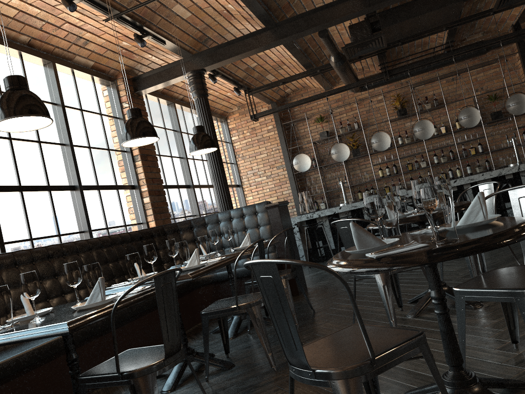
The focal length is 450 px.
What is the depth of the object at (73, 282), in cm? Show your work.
Opposite edges: (71, 261), (78, 306)
Actual size: about 24.8 cm
Size in the image = sqrt((78 - 71)^2 + (306 - 261)^2) = 46 px
Distance from the camera = focal length * actual size / size in the image = 450 * 24.8 / 46 = 242.6 cm
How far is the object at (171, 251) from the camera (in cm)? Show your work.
Opposite edges: (171, 239), (176, 267)
Actual size: about 22.1 cm
Size in the image = sqrt((176 - 171)^2 + (267 - 239)^2) = 28 px
Distance from the camera = focal length * actual size / size in the image = 450 * 22.1 / 28 = 355.2 cm
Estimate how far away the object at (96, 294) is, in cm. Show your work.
Opposite edges: (104, 277), (74, 309)
Actual size: about 22.7 cm
Size in the image = sqrt((104 - 74)^2 + (309 - 277)^2) = 44 px
Distance from the camera = focal length * actual size / size in the image = 450 * 22.7 / 44 = 232.2 cm
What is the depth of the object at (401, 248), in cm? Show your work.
Opposite edges: (368, 257), (421, 243)
Actual size: about 20.8 cm
Size in the image = sqrt((421 - 368)^2 + (257 - 243)^2) = 55 px
Distance from the camera = focal length * actual size / size in the image = 450 * 20.8 / 55 = 170.2 cm
